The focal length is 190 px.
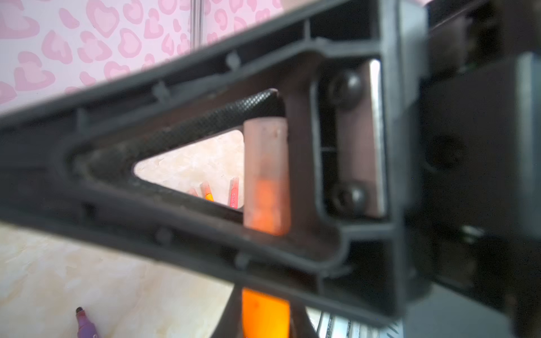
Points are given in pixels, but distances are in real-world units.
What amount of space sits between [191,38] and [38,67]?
0.447 m

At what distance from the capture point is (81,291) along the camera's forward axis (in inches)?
9.84

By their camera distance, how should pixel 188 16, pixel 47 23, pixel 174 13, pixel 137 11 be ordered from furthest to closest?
pixel 188 16
pixel 174 13
pixel 137 11
pixel 47 23

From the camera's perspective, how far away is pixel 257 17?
609mm

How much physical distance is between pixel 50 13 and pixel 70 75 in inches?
4.77

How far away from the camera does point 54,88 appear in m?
0.463

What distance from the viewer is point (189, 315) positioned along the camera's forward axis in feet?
0.858

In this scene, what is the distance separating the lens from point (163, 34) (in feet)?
2.049

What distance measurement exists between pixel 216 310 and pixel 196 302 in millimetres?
31

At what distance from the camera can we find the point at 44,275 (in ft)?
0.824

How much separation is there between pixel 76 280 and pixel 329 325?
371mm

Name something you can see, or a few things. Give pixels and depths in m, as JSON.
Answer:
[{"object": "held orange pen", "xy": [264, 320], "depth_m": 0.062}]

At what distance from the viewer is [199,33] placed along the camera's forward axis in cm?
70.5

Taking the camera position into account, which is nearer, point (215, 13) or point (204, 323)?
point (204, 323)

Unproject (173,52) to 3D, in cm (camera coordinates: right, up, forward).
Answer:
(-32.5, 39.3, 68.4)

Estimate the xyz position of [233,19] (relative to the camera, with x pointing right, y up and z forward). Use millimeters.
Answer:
(-102, 476, 645)

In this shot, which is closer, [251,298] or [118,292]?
[251,298]

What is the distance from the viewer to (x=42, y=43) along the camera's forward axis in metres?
0.414
